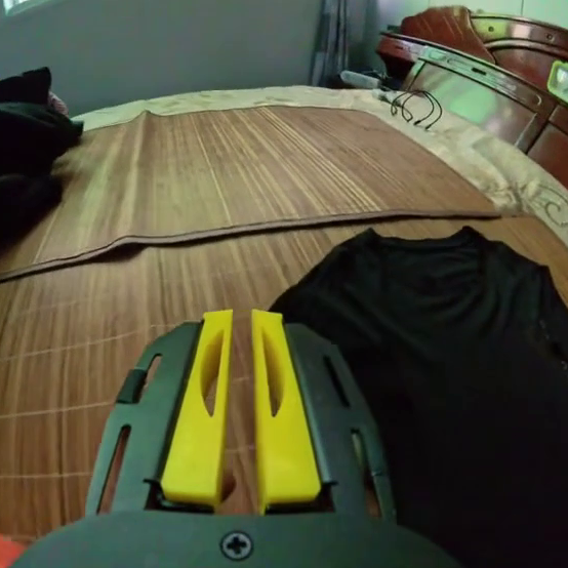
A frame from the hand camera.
Prompt: From the camera, how far is pixel (184, 280)? Reply in plain English.
Response: In camera coordinates, pixel (184, 280) has a depth of 34.2 centimeters.

Prompt: Who's closer to the camera, the black t-shirt at pixel (457, 374) or pixel (261, 147)? Reply in plain English.
Response: Of the black t-shirt at pixel (457, 374) and pixel (261, 147), the lower depth value goes to the black t-shirt at pixel (457, 374).

Prompt: What distance separates pixel (388, 316) from the camera? Reply in plain English.
Response: Along the camera's viewing axis, pixel (388, 316) is 34.0 centimeters out.

